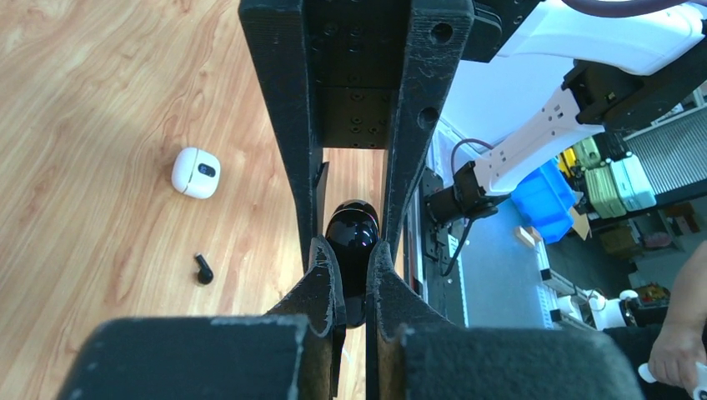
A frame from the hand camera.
With respect to the gripper tips, the lateral displacement of the white charging case at (198, 166) is 166 millimetres left.
The distance from the camera to the white charging case at (198, 166) comes out to 370 millimetres.
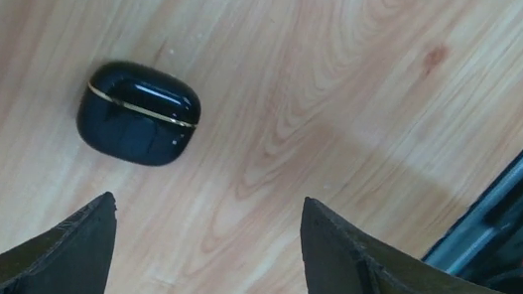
With respect to the gripper tips, the lateral displacement of the black charging case at (141, 107) is 30 millimetres left.
The distance from the camera to the black charging case at (141, 107) comes out to 187 millimetres.
